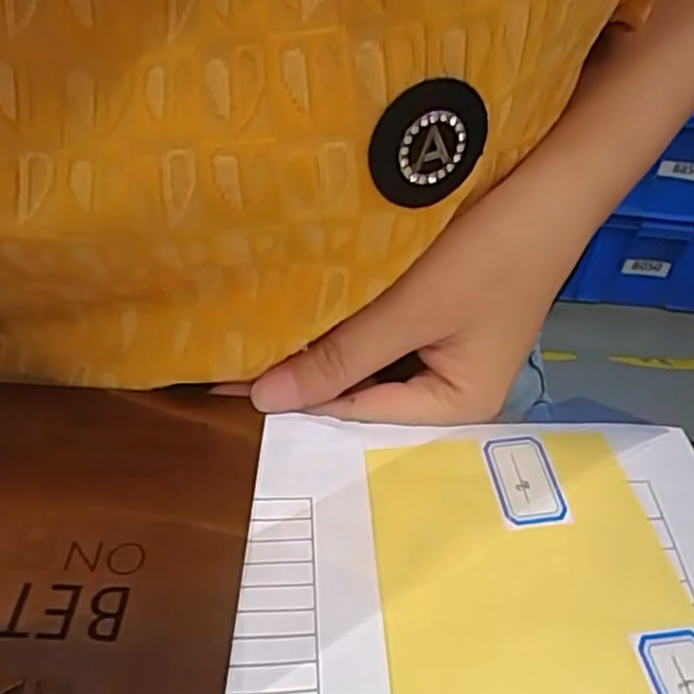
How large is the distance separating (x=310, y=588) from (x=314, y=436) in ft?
0.17

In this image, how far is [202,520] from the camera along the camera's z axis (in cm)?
20.2

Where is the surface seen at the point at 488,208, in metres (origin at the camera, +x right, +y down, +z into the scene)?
(0.045, -0.044, 0.227)

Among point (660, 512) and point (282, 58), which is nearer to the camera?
point (282, 58)

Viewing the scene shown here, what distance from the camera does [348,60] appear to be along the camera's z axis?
17.0cm

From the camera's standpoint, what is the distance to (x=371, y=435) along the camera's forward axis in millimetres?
230

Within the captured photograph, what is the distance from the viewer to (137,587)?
0.19 metres

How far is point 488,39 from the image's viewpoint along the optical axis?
17.3cm

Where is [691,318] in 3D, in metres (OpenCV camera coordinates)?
(0.756, -0.062, 1.552)

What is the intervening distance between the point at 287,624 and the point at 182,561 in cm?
3.3

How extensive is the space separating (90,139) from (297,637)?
14.0 centimetres

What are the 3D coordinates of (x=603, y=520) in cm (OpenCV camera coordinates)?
(7.5, 5.1, 20.8)

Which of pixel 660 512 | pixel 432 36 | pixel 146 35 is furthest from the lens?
pixel 660 512

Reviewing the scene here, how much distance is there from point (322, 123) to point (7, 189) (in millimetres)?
86

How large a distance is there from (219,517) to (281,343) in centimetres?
5.6

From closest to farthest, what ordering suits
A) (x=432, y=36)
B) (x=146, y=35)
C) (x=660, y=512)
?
(x=432, y=36) → (x=146, y=35) → (x=660, y=512)

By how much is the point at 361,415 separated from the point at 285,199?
0.08 metres

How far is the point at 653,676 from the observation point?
0.572ft

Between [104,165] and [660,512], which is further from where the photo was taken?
[660,512]

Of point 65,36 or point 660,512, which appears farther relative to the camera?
point 660,512

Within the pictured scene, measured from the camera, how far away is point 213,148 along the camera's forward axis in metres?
0.18

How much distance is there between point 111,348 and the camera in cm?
24.1

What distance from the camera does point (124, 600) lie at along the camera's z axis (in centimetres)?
18.3
